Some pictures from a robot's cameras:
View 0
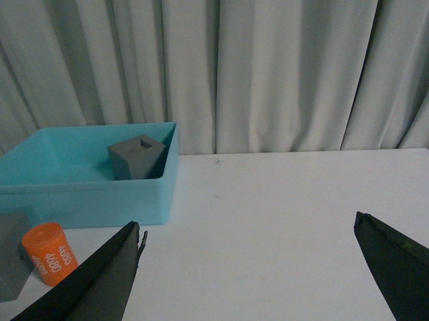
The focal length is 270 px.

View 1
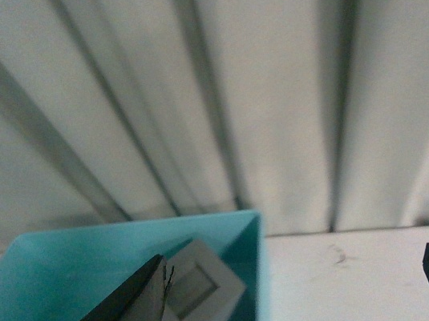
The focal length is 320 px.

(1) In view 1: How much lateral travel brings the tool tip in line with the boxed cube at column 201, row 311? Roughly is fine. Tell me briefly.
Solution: Looks like 64 mm to the left.
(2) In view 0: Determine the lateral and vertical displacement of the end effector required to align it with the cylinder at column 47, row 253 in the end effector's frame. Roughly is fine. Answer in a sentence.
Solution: The move is 232 mm to the left and 212 mm down.
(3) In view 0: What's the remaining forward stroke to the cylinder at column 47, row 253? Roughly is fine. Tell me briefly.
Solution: About 169 mm, forward only.
